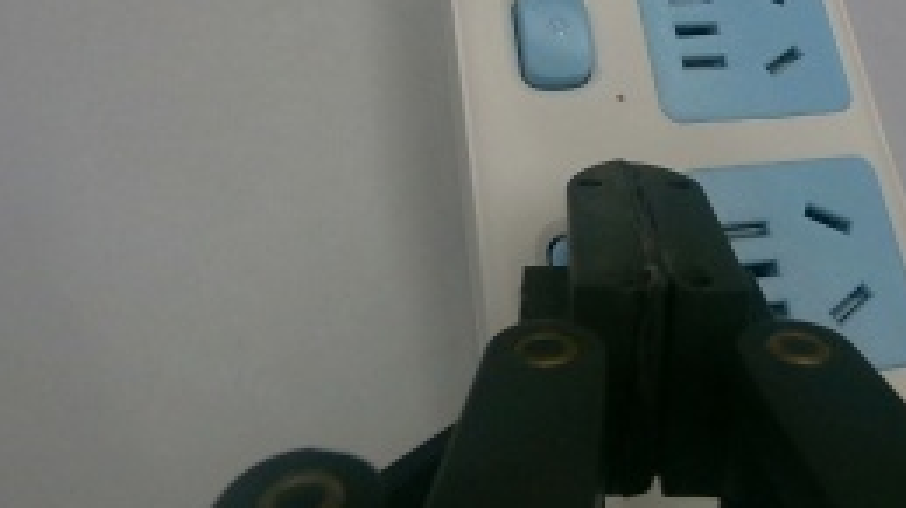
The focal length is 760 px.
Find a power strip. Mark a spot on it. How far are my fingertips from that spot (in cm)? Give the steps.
Where the fingertips would meet: at (618, 229), depth ≈ 11.2 cm
Power strip: at (659, 50), depth ≈ 12.6 cm
Forward = object depth − fingertip depth = 12.6 − 11.2 = 1.4 cm
Right of the fingertips ≈ 0.8 cm
Down from the fingertips ≈ -2.9 cm
Total distance = √(forward² + right² + down²) = √(1.4² + 0.8² + (-2.9)²) = 3.3 cm
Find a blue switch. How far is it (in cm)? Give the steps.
Location: (550, 22)
Edge pixels: (515, 36), (589, 36)
Size in pixels = 589 − 515 = 74 px
Real size ≈ 1.2 cm
Distance = focal length × real size ÷ size in pixels = 760 × 1.2 ÷ 74 = 12.3 cm
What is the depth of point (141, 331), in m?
0.126
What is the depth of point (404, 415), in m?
0.128
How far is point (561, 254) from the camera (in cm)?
11.0
